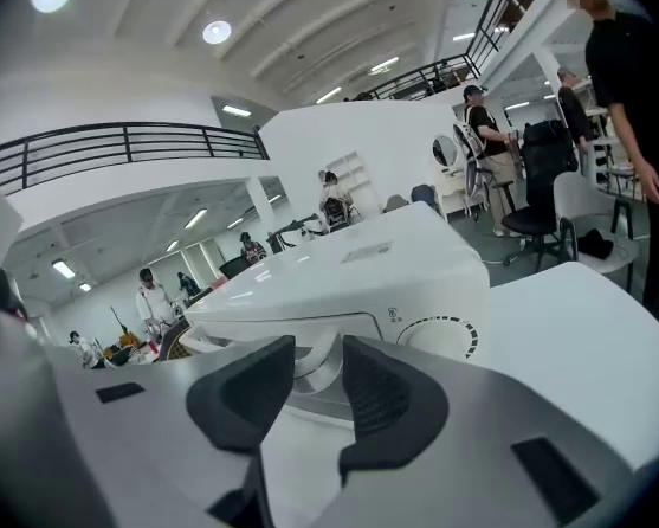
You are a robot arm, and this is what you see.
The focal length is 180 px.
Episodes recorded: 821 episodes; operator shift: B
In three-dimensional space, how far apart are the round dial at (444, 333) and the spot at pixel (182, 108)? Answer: 14.0 feet
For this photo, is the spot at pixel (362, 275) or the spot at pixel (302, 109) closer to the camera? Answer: The spot at pixel (362, 275)
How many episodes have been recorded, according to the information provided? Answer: 821 episodes
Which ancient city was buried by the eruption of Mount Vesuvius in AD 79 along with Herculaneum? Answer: Pompeii
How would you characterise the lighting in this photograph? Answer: The scene is brightly lit by ceiling lights.
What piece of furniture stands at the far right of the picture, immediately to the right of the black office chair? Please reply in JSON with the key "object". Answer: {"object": "white chair"}
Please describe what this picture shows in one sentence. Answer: A gripper with dark jaws is positioned at the handle of a white appliance on a white table, within a large, white-walled hall with upper-level railings, where several people are standing or working in the background.
